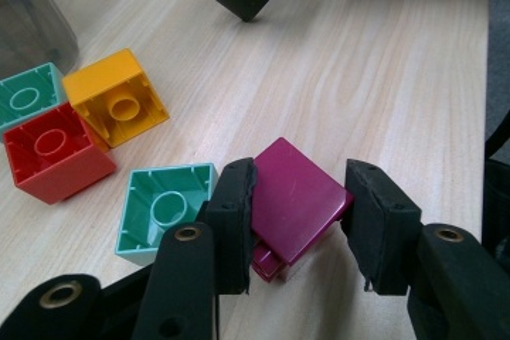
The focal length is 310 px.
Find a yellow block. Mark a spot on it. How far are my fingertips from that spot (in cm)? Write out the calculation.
Where the fingertips would meet: at (300, 190), depth ~ 11.4 cm
Yellow block: at (112, 98), depth ~ 13.2 cm
Forward = object depth - fingertip depth = 13.2 - 11.4 = 1.8 cm
Right of the fingertips ~ -7.9 cm
Down from the fingertips ~ -3.8 cm
Straight-line distance = sqrt(forward**2 + right**2 + down**2) = sqrt(1.8**2 + (-7.9)**2 + (-3.8)**2) = 8.9 cm
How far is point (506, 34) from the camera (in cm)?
91.8
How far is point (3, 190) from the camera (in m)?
0.143
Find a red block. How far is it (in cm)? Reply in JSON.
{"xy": [61, 160], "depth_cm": 11.9}
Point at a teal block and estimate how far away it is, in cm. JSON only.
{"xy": [169, 191], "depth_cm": 12.1}
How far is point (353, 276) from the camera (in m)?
0.113
